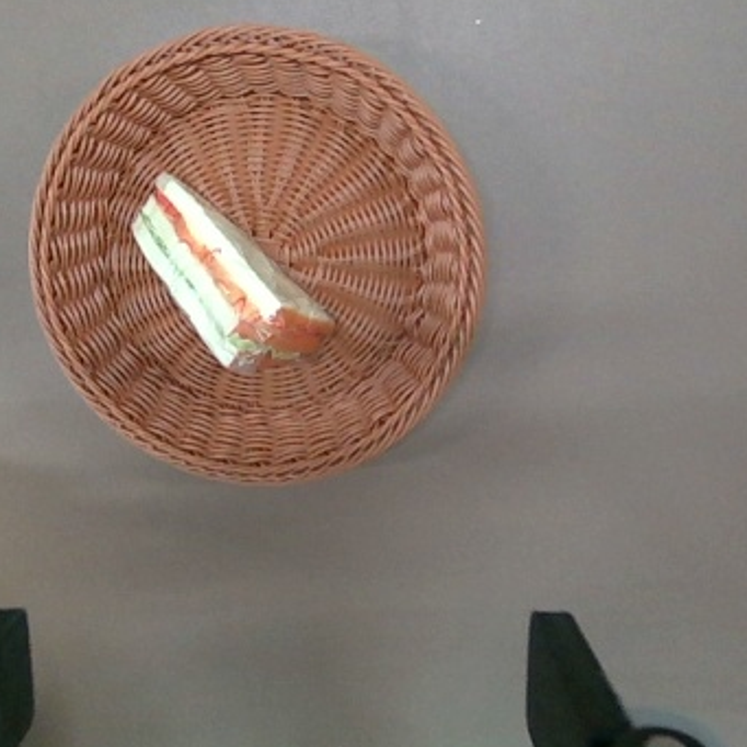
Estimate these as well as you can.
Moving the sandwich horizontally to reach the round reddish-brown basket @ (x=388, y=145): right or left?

Right

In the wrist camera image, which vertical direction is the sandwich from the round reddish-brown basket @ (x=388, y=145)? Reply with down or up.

Down

